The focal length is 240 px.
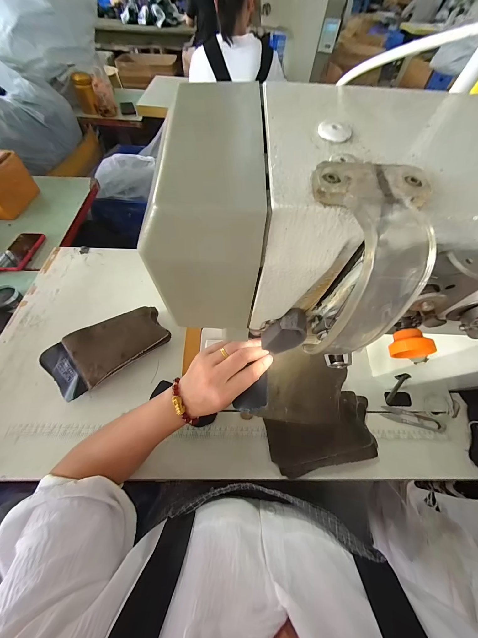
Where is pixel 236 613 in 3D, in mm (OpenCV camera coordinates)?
(-2, 233, 188)

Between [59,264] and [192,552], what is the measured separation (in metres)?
0.714

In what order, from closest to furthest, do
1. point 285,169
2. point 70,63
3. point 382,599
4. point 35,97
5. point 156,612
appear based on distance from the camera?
point 285,169
point 156,612
point 382,599
point 35,97
point 70,63

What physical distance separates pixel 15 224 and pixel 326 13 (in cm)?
164.3

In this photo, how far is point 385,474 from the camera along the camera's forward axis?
1.341ft

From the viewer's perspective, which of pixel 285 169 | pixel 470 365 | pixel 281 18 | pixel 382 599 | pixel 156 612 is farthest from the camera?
pixel 281 18

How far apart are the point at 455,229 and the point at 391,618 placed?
0.306m

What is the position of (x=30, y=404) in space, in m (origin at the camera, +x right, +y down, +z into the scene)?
(-0.388, 0.160, 0.443)

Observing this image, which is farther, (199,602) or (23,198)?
(23,198)

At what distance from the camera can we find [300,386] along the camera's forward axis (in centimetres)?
32.2

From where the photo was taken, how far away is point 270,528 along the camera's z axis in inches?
10.70

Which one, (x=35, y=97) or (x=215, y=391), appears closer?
(x=215, y=391)

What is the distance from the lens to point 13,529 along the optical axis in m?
0.273

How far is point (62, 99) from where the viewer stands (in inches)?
44.62

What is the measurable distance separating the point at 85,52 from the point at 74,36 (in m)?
0.074

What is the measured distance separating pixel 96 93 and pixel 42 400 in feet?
5.540

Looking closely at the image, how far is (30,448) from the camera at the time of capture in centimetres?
41.3

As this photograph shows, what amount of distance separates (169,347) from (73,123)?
140.5 cm

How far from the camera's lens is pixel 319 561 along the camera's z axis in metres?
0.241

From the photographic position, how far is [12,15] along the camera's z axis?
112.9cm

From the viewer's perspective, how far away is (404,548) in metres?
0.694

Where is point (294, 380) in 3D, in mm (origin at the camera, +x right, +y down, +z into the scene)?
(74, 82, 318)

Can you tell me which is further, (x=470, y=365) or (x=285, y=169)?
(x=470, y=365)
